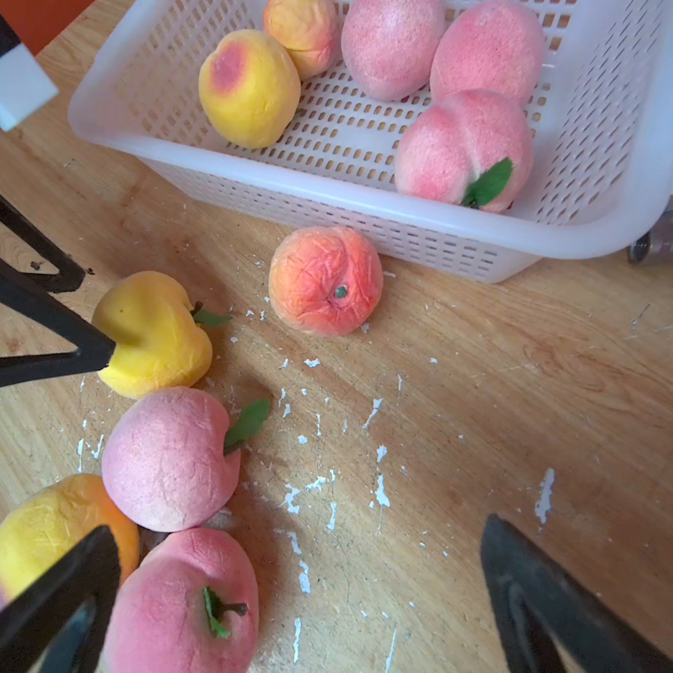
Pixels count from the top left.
If this photo were rotated 180 degrees, would the red-orange peach at pixel (325, 279) end up to the left or right of the redder pink peach at pixel (471, 132)? Right.
Trimming one side off the image so that the redder pink peach at pixel (471, 132) is cut out, which side goes, the right or left? Right.
